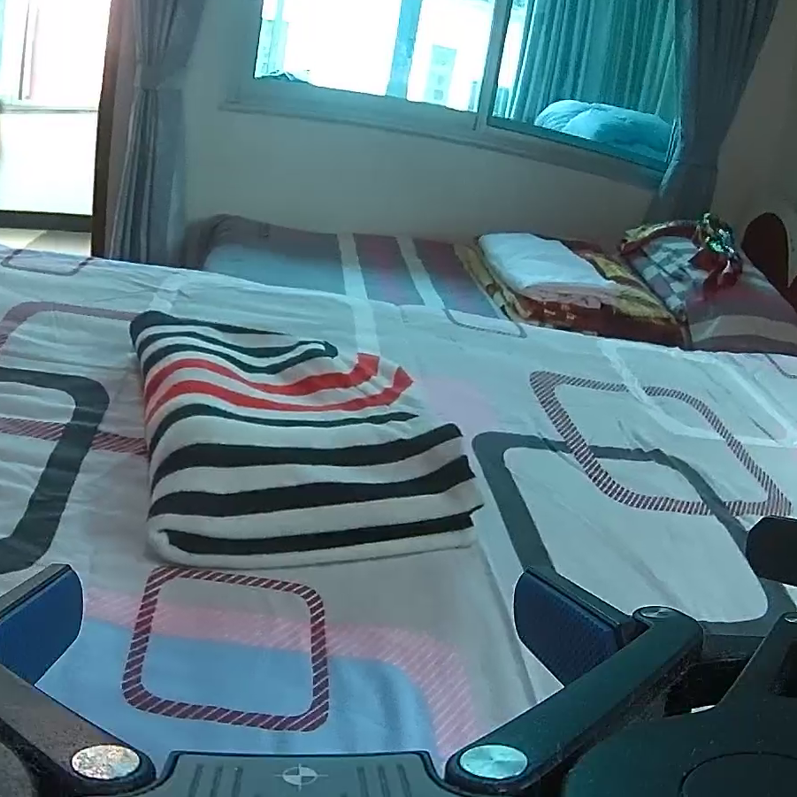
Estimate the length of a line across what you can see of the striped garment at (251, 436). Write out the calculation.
Actual span ≈ 23.0 cm
Edges: (146, 445), (442, 420)
Span in the image = √((442 - 146)² + (445 - 420)²) = 297 px
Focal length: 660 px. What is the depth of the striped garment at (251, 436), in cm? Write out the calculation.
Distance from the camera = focal length × actual span / span in the image = 660 × 23.0 / 297 = 51.1 cm
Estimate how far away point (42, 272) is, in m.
0.818
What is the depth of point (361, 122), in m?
2.099
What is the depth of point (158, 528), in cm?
43.7
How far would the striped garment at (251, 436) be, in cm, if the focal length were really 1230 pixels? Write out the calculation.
Distance from the camera = focal length × actual span / span in the image = 1230 × 23.0 / 297 = 95.3 cm
